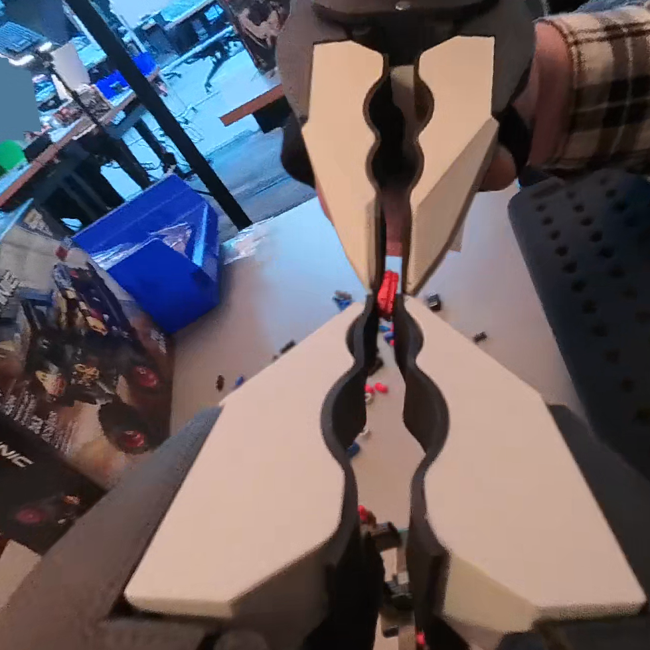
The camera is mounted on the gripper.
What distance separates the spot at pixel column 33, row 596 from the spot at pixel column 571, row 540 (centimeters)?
around 6.8 cm
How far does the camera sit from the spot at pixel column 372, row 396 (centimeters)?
around 38.3 cm
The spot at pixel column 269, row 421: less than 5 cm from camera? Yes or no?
no
